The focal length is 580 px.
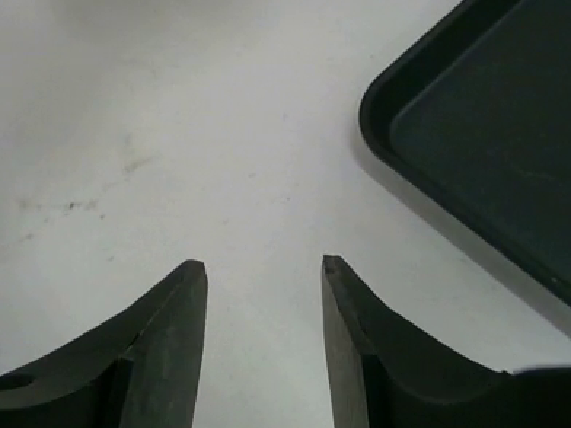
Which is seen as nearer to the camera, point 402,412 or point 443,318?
point 402,412

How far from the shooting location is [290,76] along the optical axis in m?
0.379

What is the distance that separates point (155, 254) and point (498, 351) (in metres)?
0.197

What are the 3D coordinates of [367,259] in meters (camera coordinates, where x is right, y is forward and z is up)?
(0.044, 0.309, -0.024)

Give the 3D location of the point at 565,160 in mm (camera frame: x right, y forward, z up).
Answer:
(150, 305, 28)

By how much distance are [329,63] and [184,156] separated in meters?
0.113

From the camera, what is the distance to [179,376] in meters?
0.113

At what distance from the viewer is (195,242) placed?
1.117 ft

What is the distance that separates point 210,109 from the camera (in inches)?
15.09

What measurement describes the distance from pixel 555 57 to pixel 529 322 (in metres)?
0.162

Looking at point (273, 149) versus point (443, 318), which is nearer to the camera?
point (443, 318)

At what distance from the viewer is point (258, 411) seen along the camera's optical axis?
0.946ft

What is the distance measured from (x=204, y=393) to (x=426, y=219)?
14.9cm

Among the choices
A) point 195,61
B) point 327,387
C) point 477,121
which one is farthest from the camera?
point 195,61

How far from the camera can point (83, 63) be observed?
437 mm

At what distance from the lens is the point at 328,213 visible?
32.7 cm

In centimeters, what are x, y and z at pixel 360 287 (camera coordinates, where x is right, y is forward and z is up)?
(1.5, 11.8, -1.5)

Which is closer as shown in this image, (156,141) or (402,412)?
(402,412)

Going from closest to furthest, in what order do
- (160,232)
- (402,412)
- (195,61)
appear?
1. (402,412)
2. (160,232)
3. (195,61)

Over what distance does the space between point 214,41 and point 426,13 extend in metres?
0.149

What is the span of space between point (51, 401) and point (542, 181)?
0.293 m

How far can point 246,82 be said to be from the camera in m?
0.386

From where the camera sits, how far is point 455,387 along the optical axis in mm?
67
